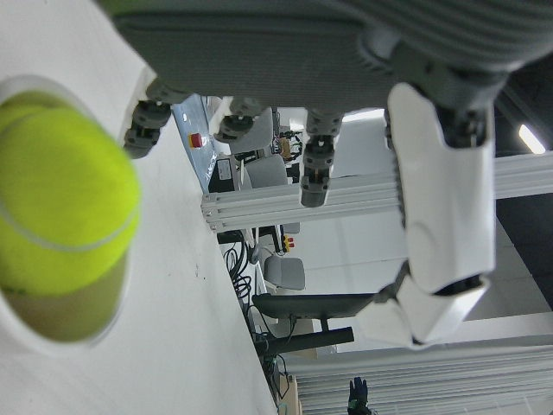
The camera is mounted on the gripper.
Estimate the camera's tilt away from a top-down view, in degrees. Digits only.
85
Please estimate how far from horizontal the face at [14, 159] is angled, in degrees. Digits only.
78
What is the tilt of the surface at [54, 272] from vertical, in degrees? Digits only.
17
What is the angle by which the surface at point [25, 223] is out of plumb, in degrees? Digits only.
11
